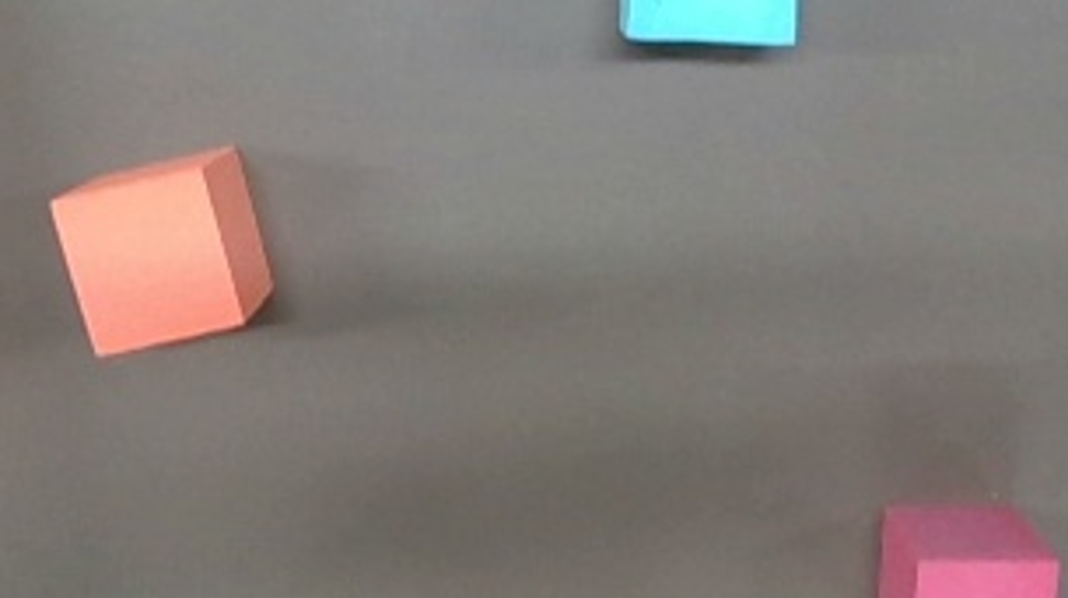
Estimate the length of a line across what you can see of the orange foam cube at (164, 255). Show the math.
Physical size ≈ 6.5 cm
Opposite edges: (143, 170), (184, 336)
Apparent size = √((184 − 143)² + (336 − 170)²) = 171 px
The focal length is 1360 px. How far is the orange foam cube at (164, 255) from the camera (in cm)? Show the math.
Depth = focal length × physical size / apparent size = 1360 × 6.5 / 171 = 51.7 cm
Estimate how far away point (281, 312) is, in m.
0.580
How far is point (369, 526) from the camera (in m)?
0.604
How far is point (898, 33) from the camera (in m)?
0.554
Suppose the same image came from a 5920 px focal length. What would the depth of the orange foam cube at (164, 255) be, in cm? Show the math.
Depth = focal length × physical size / apparent size = 5920 × 6.5 / 171 = 225.0 cm
